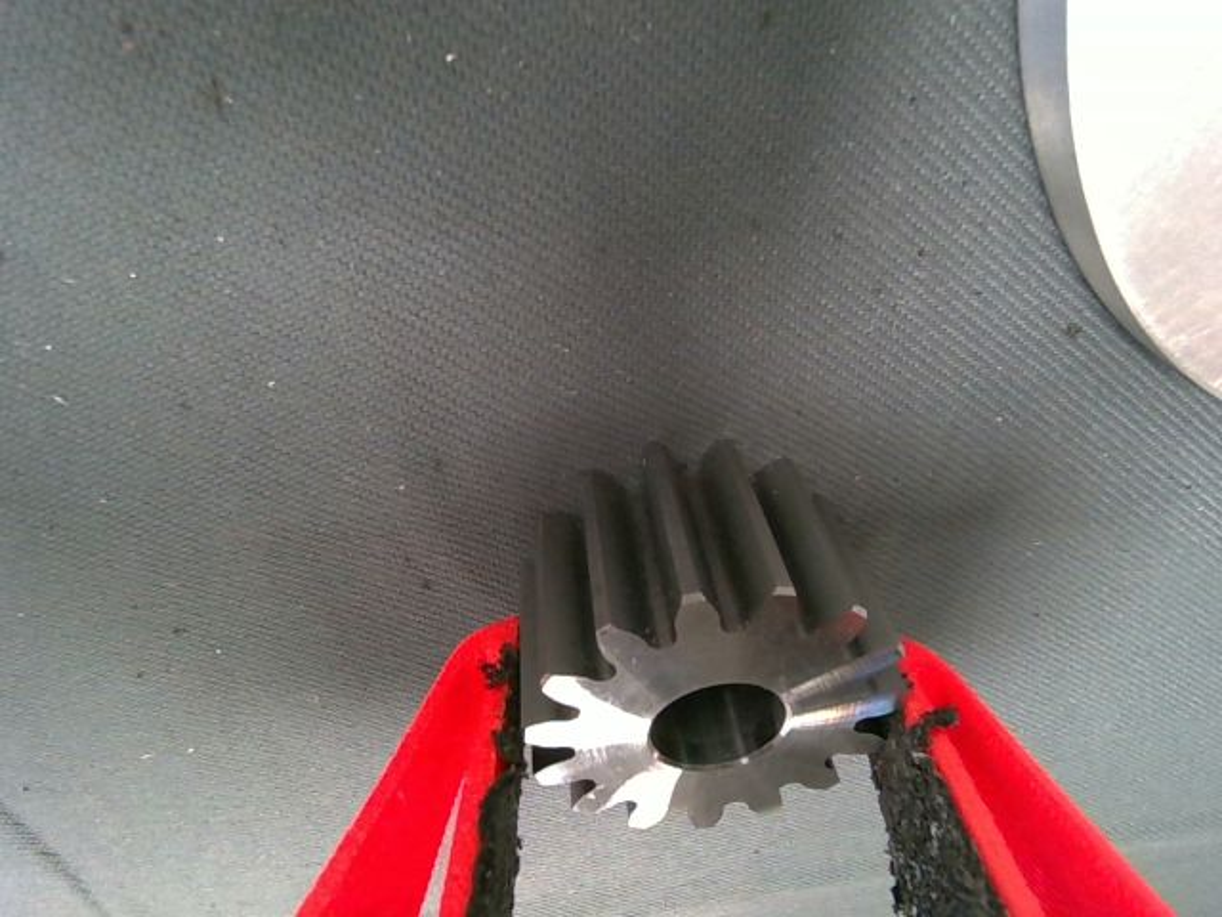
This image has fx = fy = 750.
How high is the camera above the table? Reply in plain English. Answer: It's 7.2 cm up.
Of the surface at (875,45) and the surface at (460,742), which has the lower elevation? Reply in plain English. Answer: It's the surface at (875,45).
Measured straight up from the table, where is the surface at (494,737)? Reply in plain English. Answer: Its height is 2.5 cm.
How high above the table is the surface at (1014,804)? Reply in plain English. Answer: Its height is 4.1 cm.
